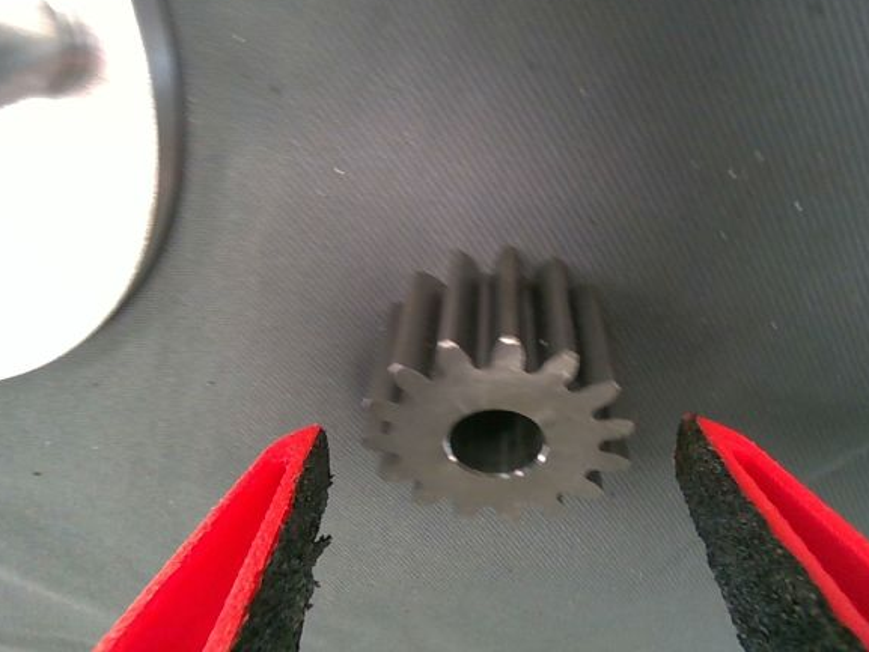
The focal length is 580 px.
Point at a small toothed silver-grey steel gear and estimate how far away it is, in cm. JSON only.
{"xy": [493, 392], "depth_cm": 8.0}
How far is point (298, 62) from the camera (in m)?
0.08
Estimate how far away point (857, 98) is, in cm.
8.0
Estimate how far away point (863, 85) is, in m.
0.08
